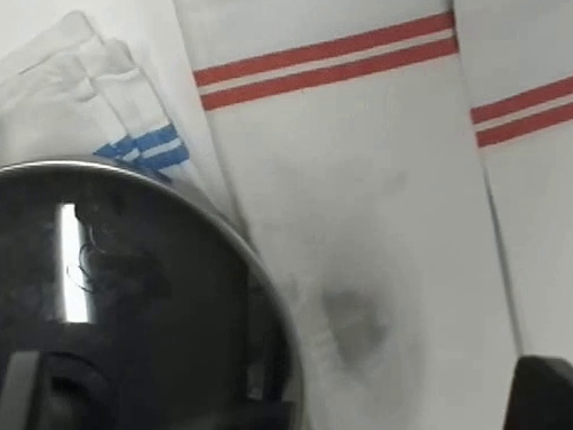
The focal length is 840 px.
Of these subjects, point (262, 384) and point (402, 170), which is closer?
point (262, 384)

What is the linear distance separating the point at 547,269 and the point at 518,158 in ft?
0.231

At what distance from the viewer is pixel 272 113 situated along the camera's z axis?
516mm

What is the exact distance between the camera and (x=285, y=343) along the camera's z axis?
0.429 meters

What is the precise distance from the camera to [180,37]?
0.512 metres

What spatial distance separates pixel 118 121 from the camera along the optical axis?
506 mm

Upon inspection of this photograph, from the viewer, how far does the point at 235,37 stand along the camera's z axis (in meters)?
0.506

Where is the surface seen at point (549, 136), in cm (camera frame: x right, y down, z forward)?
(14.9, -4.4, 53.6)

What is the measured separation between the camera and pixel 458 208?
538mm

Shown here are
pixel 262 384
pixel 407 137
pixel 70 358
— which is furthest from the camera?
pixel 407 137

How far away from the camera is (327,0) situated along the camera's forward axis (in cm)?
51.0

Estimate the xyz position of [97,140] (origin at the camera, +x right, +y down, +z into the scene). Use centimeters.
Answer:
(-11.5, -4.6, 50.6)

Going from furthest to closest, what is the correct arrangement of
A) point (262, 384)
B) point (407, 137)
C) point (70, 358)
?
point (407, 137), point (262, 384), point (70, 358)

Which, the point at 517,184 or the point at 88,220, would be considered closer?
the point at 88,220

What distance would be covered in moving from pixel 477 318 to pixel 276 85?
7.52 inches

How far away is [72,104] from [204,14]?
94 millimetres

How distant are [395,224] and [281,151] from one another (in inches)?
3.26

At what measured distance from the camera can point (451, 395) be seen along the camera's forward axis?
55.6cm

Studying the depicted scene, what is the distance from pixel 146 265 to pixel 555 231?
0.261 metres

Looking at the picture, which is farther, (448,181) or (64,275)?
(448,181)

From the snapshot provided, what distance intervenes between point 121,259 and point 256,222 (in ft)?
0.424

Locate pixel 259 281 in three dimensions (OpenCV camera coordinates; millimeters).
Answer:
(-14, 34, 424)

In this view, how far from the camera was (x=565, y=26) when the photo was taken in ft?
1.725
